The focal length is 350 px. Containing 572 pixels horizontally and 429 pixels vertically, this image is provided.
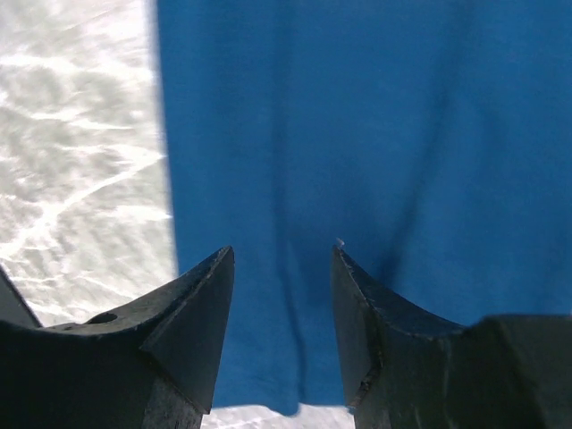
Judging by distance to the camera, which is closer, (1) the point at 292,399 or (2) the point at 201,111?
(2) the point at 201,111

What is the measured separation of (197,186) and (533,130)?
0.179m

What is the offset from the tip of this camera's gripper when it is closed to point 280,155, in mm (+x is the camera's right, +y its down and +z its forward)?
(-2, -50, 43)

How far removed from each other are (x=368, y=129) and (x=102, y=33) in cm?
14.5

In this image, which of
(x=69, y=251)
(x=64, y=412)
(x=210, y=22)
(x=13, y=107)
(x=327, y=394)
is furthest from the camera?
(x=327, y=394)

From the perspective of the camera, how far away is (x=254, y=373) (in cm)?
25.0

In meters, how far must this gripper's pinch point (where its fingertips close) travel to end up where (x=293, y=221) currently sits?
0.058

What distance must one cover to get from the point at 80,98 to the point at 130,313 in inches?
6.33

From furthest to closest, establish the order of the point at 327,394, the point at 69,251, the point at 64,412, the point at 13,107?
1. the point at 327,394
2. the point at 69,251
3. the point at 13,107
4. the point at 64,412

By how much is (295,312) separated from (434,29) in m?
0.176

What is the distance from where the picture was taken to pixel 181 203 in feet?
0.680

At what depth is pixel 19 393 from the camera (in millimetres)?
40

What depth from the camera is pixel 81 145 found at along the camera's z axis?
0.201 m

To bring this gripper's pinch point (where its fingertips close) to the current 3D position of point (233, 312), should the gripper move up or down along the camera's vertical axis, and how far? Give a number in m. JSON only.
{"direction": "down", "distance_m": 0.048}

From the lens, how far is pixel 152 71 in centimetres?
18.3

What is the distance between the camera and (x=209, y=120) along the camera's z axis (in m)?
0.188

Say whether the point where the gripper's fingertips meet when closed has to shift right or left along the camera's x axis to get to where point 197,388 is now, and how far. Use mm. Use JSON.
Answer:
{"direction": "left", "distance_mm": 21}

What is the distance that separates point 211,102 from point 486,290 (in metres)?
0.192

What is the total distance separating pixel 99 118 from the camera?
194 mm

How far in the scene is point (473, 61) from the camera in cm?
16.5

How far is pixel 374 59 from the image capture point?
0.560 feet

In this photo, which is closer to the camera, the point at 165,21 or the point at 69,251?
the point at 165,21

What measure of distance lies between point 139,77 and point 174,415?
0.546 feet

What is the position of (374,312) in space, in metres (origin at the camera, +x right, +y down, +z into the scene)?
(0.018, 0.023, 0.080)

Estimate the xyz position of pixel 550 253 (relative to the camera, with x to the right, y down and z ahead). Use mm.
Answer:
(146, 23, 197)

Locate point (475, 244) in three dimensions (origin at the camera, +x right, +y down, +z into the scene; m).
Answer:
(0.104, 0.018, 0.199)

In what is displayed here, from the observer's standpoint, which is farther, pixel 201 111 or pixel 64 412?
pixel 201 111
